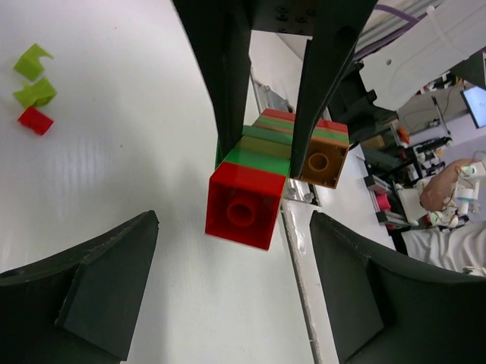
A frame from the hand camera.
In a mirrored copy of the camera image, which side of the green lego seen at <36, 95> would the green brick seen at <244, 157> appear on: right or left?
left
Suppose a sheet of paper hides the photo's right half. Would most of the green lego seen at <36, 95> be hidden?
no
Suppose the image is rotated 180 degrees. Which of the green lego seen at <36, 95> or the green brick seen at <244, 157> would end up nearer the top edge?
the green brick
